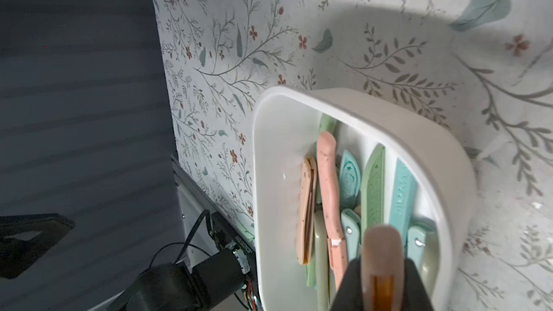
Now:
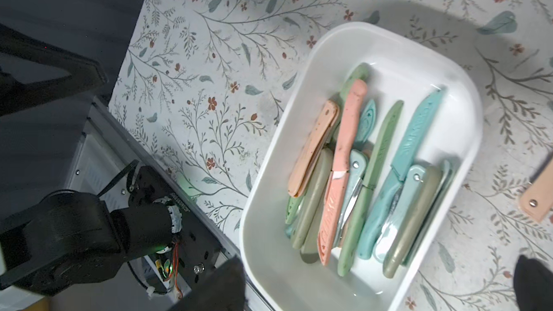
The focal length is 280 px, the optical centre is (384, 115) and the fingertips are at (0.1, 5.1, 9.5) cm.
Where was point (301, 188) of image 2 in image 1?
[307, 255]
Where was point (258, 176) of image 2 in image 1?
[257, 250]
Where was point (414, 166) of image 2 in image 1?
[413, 228]
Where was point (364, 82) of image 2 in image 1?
[331, 134]
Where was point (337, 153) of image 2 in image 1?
[326, 220]
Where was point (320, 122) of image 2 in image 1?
[302, 185]
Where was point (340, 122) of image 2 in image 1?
[319, 186]
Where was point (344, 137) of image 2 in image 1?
[327, 203]
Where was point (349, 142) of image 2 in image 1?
[333, 207]
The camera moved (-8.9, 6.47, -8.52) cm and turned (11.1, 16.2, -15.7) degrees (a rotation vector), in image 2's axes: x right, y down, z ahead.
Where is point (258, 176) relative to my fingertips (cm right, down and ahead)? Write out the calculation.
Same point in image 1: (257, 250)
Lens distortion: small
Corrected for the turn = (257, 250) rotated by (-11.1, -16.2, 15.7) degrees = (60, 298)
Shift in x = 60 - 258 = -198 px
Pixels from centre = 60 - 384 = -324 px
Depth = (focal length · move right - pixels from centre · move ahead) / shift = (280 · (-8.9) - (-324) · (-8.52)) / (-198) = (-2492 - 2760.48) / (-198) = -5252.48 / (-198) = 26.5 cm
Right of the camera ≈ -11.9 cm
Down from the camera ≈ 5.4 cm
From the fingertips = (right, down, depth) - fingertips = (-11.9, 5.4, 26.5) - (0.1, 5.1, 9.5) = (-12.0, 0.3, 17.0) cm
Between the fingers? no
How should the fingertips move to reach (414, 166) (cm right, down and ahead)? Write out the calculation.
Same point in image 1: (413, 228)
Lens distortion: small
Corrected for the turn = (413, 228) rotated by (-11.1, -16.2, 15.7) degrees = (288, 294)
Shift in y = 294 - 166 = 128 px
Pixels from centre = 294 - 115 = 179 px
Depth = (focal length · move down - pixels from centre · move ahead) / shift = (280 · 6.47 - 179 · (-8.52)) / 128 = (1811.6 - (-1525.08)) / 128 = 3336.68 / 128 = 26.1 cm
Right of the camera ≈ 2.8 cm
Down from the camera ≈ 4.5 cm
From the fingertips = (right, down, depth) - fingertips = (2.8, 4.5, 26.1) - (0.1, 5.1, 9.5) = (2.7, -0.6, 16.6) cm
Between the fingers? no
